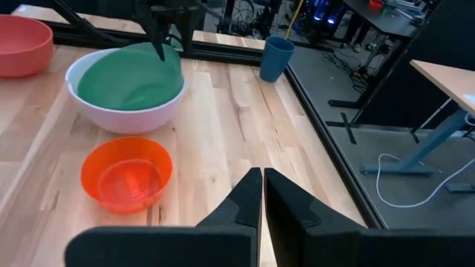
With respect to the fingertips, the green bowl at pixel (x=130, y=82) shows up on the left side of the frame.
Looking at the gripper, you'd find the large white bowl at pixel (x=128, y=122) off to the left in this shot.
